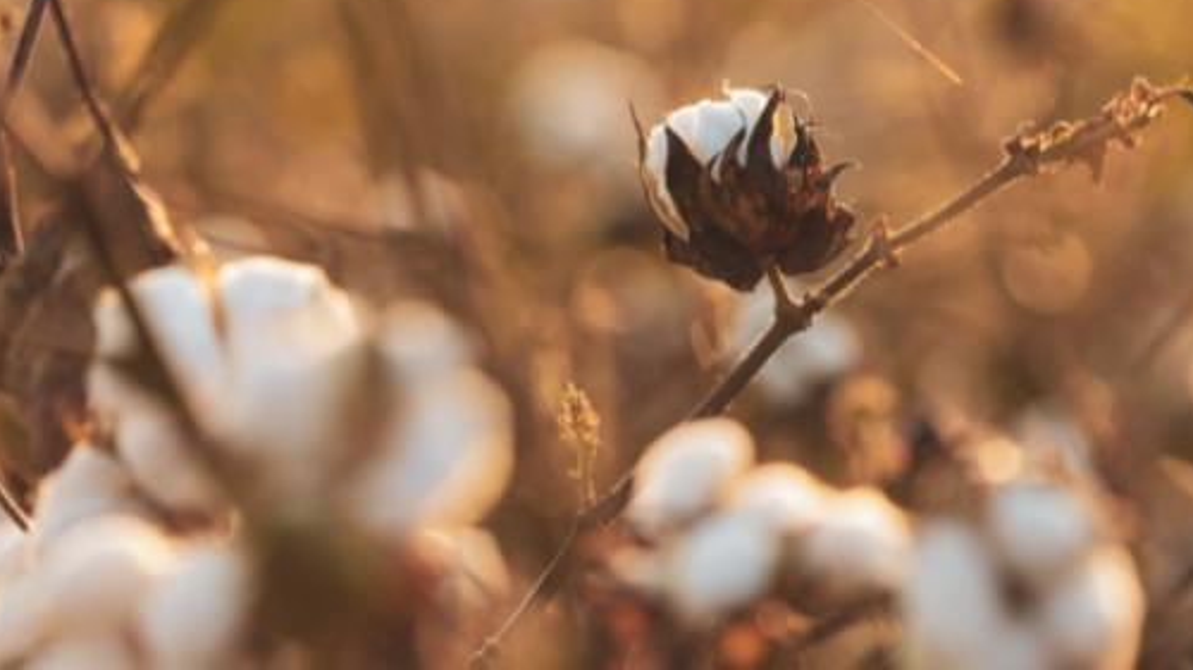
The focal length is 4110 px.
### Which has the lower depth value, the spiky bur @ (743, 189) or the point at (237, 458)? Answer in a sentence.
The point at (237, 458) is nearer the lens.

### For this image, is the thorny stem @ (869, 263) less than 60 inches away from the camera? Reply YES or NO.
YES

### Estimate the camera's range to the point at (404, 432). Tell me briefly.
Looks like 24.3 inches.

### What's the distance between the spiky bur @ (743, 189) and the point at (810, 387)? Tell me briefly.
10.5 inches

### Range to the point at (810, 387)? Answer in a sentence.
Its depth is about 39.8 inches.

